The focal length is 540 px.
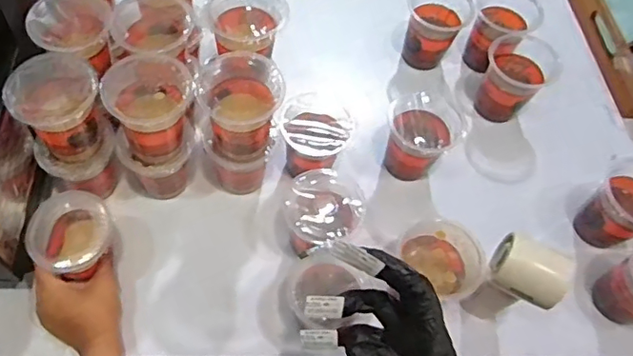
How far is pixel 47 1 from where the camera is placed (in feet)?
1.846

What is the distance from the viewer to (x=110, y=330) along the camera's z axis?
548mm

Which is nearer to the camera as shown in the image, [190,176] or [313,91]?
[190,176]

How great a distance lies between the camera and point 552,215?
0.750 metres

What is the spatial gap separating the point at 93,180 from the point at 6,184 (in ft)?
0.443

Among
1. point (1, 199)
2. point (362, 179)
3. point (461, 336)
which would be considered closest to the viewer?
point (1, 199)

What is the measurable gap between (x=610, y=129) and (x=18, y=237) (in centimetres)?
78.9

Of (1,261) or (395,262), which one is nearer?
(395,262)

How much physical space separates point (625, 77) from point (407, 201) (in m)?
0.372

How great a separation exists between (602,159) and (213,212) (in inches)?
21.31

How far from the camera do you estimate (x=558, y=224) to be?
74.2cm

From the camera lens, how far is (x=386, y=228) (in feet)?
2.316

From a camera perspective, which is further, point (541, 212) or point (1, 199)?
point (541, 212)

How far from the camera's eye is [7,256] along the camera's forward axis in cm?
52.0

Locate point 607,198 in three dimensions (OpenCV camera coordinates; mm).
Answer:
(326, 23, 657)

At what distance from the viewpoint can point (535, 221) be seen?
2.448 feet

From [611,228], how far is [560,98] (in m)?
0.219

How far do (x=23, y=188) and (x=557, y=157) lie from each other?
0.705 metres

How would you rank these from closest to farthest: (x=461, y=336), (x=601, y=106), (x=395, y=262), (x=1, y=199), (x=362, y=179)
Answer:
(x=395, y=262), (x=1, y=199), (x=461, y=336), (x=362, y=179), (x=601, y=106)

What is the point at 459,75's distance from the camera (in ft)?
2.755

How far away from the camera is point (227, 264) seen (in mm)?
657

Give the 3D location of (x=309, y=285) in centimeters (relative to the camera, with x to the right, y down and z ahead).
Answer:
(-0.9, 11.0, 55.2)

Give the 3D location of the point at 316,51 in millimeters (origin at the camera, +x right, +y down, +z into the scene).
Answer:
(-3, -193, 824)
